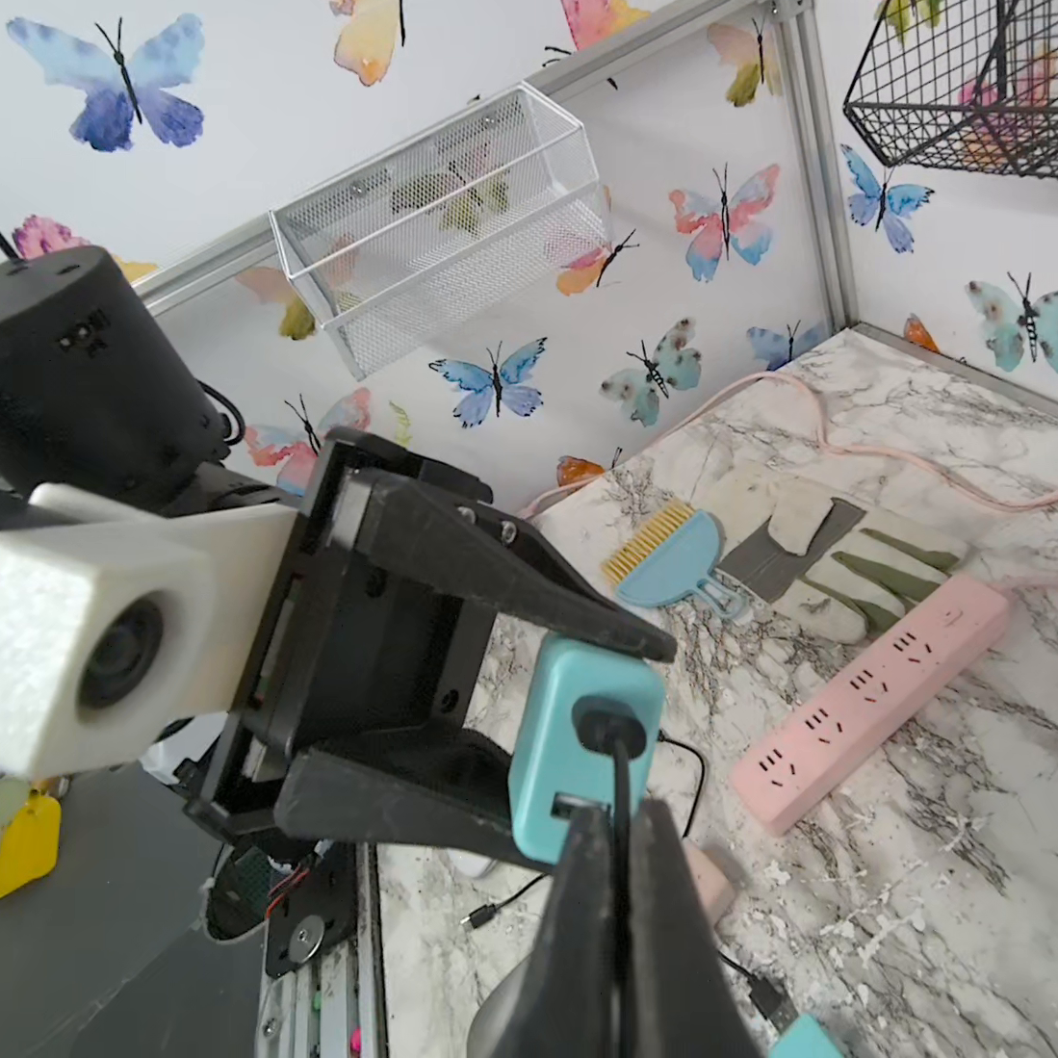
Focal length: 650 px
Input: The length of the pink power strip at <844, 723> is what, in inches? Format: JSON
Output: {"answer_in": 9.1}
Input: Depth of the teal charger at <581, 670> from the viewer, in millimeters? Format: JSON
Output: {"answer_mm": 129}
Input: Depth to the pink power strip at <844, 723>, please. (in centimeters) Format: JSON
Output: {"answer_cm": 43.5}
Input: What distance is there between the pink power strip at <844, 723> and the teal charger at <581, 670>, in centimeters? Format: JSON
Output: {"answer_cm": 36.8}
